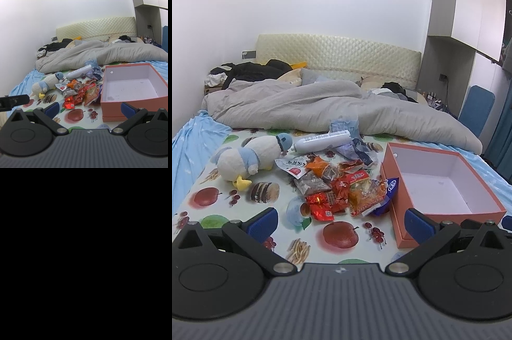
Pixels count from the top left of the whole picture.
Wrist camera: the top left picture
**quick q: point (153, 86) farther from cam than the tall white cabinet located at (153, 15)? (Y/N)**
N

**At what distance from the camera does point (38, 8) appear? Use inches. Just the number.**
65.7

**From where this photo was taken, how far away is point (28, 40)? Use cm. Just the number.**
165.5

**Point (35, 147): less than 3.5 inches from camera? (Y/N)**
Y

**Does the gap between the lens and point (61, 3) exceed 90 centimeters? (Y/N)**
Y

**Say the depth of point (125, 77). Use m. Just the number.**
0.611

